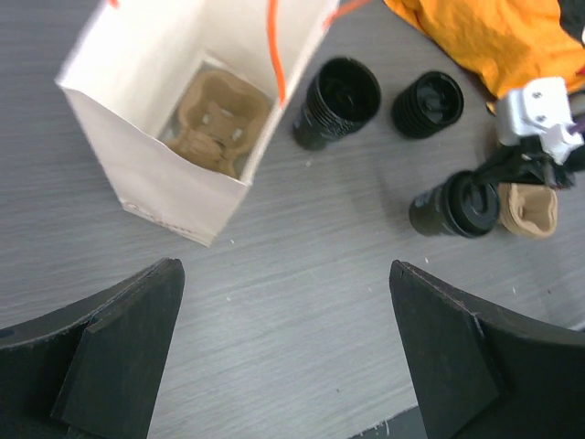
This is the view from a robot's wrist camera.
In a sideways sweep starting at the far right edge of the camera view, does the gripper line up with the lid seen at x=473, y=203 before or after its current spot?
before

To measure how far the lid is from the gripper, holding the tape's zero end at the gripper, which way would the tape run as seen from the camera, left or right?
right

